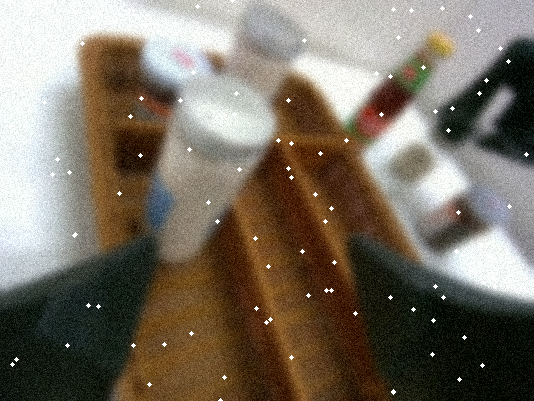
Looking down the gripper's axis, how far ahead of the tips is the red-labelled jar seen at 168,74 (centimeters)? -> 16.5
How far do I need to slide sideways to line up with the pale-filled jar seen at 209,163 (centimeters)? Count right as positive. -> -2.3
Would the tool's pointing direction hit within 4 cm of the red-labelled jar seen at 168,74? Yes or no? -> No
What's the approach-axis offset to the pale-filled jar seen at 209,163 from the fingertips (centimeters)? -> 4.9
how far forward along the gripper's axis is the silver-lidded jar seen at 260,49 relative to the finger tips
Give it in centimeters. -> 18.5
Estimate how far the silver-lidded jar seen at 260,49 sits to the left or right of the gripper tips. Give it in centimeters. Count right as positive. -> 0.5
